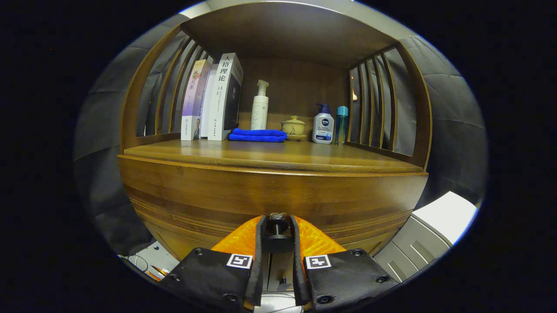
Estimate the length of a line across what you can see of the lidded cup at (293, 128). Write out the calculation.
True span ≈ 6.6 cm
Opposite edges: (281, 129), (304, 128)
Span in the image = √((304 - 281)² + (129 - 128)²) = 23 px
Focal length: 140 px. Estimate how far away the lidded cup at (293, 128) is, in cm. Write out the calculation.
Distance from the camera = focal length · true span / span in the image = 140 · 6.6 / 23 = 40.2 cm
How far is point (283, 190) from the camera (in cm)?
14.6
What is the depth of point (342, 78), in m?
0.432
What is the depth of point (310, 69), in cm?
41.9
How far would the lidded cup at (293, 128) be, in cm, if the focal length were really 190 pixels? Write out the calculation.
Distance from the camera = focal length · true span / span in the image = 190 · 6.6 / 23 = 54.5 cm
